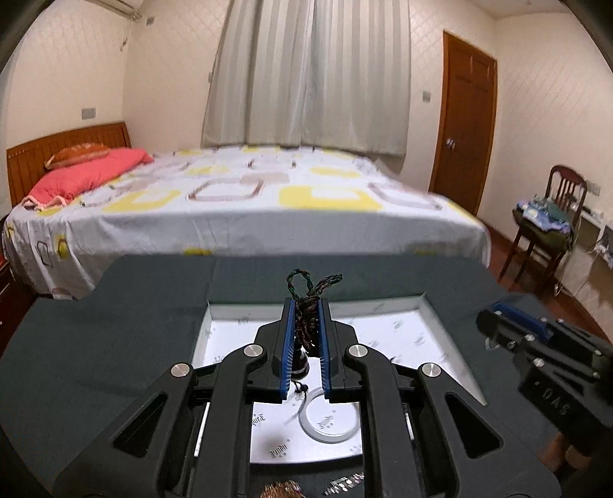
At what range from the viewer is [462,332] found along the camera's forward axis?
0.30m

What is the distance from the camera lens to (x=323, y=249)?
0.54 m

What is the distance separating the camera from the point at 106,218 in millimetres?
475

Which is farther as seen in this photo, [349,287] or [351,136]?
[351,136]

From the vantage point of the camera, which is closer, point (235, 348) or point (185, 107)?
point (235, 348)

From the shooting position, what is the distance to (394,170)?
192.2 cm

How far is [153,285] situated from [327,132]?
1664 millimetres

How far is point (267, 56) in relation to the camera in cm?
131.7

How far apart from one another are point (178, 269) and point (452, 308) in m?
0.53

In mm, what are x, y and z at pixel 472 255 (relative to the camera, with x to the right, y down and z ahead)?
(504, 24, 594)

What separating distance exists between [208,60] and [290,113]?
87.1cm

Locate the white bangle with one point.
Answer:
(331,418)

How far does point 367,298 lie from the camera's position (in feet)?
1.08

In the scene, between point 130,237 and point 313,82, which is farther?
point 313,82

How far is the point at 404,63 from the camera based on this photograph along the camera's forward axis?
139.5 cm

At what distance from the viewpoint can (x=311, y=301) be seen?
4.82 inches

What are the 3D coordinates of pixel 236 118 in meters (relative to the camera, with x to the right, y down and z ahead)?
(-0.540, -0.991, 1.566)

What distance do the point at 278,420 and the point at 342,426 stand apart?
6.6cm
